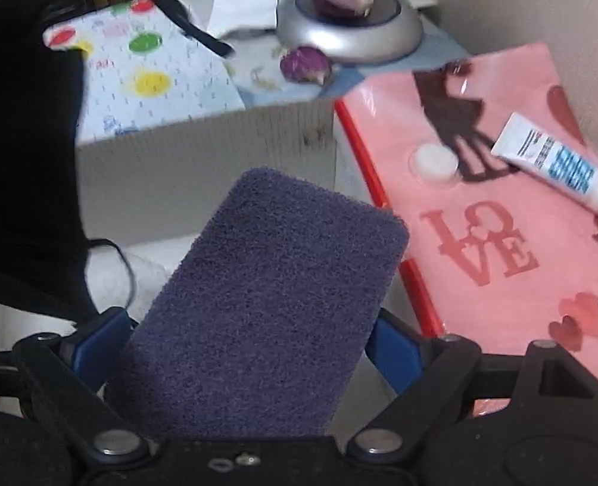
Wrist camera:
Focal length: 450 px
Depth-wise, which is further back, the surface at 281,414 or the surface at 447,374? The surface at 281,414 is deeper.
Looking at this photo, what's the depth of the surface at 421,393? 79 mm from the camera.
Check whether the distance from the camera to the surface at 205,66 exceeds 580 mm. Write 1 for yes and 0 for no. 0
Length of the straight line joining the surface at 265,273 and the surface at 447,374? Around 69 mm.
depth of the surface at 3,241 Around 117 mm.
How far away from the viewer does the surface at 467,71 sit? Maybe 355 mm.
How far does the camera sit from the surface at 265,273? Depth: 139 mm.
